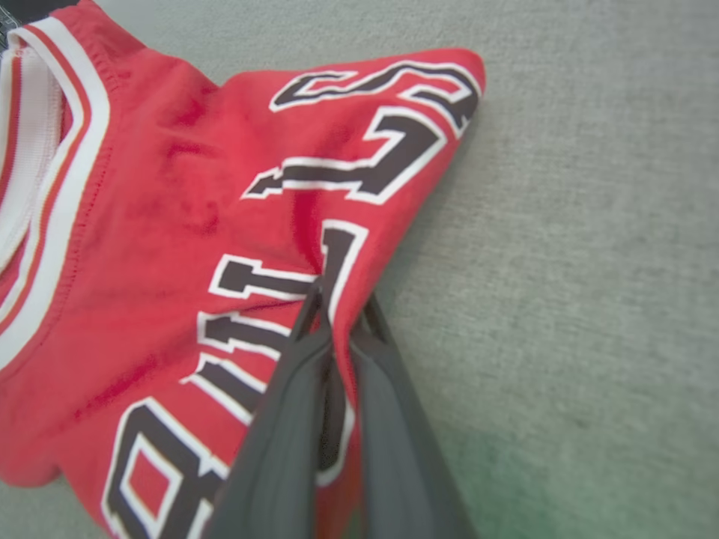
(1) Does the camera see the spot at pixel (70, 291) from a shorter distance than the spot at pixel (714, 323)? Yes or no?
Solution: No
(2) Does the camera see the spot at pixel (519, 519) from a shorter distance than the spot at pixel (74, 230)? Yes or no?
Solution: Yes
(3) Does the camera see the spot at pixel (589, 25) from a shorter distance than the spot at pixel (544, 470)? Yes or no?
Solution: No
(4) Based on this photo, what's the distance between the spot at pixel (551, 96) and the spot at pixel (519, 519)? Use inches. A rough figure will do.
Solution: 5 inches
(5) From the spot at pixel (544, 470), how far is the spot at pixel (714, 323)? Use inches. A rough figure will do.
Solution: 2 inches
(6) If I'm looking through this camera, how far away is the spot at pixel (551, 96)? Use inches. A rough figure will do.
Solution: 5 inches
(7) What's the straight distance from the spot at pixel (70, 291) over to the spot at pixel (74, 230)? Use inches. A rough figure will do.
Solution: 1 inch
